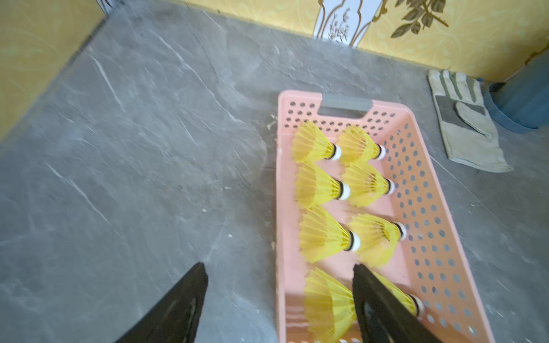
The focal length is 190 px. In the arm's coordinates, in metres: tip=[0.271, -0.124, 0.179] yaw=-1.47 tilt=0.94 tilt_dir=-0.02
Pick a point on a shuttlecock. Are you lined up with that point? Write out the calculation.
Shuttlecock: at (313, 148)
Where the gripper would land if lowered straight down: (253, 270)
Gap right in the image: about 0.076 m
Gap up in the image: about 0.150 m
Image right, in the arm's axes = (cos(yaw), sin(yaw)) = (cos(-1.47), sin(-1.47)) = (0.101, -0.995)
Image up, in the arm's axes = (-sin(yaw), cos(yaw)) = (0.995, 0.101)
Move = gap right * image right + gap up * image up = 0.076 * (0.101, -0.995) + 0.150 * (0.995, 0.101) = (0.157, -0.060) m
Target = tip + move = (0.271, -0.124) + (0.157, -0.060) = (0.428, -0.184) m
Distance to move = sqrt(0.157^2 + (-0.060)^2) = 0.168 m
Lined up (within 0.02 m)? 0.168 >= 0.02, so no
